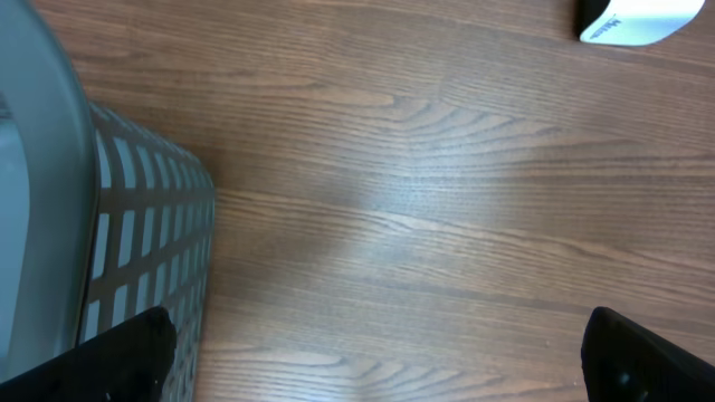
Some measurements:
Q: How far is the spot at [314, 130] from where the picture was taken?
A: 37.8 centimetres
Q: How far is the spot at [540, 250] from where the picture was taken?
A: 39.8 centimetres
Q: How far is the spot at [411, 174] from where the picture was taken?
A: 38.6 centimetres
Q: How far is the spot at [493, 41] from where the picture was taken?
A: 38.3 centimetres
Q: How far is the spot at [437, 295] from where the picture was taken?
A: 39.5 centimetres
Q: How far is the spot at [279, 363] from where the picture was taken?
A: 39.0 centimetres
